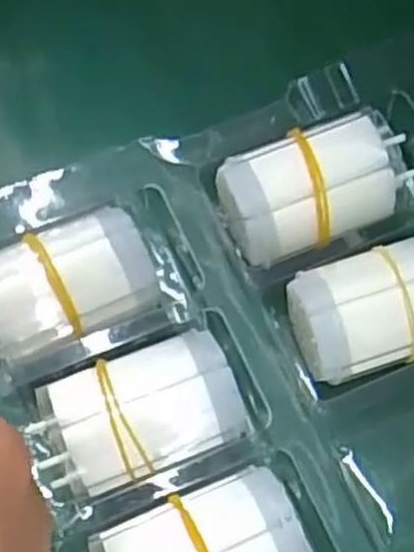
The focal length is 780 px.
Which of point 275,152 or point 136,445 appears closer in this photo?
point 136,445

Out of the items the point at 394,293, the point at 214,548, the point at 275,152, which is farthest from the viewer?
the point at 275,152

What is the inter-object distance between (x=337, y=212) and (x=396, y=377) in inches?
2.42

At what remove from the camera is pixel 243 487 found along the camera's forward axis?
0.741 feet

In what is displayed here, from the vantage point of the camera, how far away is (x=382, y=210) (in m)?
0.278

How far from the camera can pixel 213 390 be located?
0.779ft

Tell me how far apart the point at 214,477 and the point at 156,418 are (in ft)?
0.085

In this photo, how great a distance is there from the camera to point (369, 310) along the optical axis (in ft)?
0.812

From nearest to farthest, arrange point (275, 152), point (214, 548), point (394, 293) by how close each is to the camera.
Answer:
1. point (214, 548)
2. point (394, 293)
3. point (275, 152)

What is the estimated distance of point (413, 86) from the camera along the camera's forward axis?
306 millimetres

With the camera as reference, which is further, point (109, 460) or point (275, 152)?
point (275, 152)

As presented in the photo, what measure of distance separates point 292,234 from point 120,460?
9.8 cm

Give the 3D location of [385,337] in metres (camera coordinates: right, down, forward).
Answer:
(0.058, 0.020, 0.249)

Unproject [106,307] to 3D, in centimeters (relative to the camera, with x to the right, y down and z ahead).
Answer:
(-3.3, 1.1, 26.1)

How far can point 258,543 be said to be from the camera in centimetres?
21.4

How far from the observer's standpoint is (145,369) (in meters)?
0.243

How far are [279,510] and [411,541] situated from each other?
0.192 ft

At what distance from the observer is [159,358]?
0.246 metres

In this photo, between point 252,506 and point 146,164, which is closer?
point 252,506

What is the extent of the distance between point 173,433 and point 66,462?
3.3cm

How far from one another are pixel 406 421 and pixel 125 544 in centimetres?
10.7

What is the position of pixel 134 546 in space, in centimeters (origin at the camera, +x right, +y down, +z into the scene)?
(-2.2, 7.9, 22.0)

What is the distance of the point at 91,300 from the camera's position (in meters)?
0.260
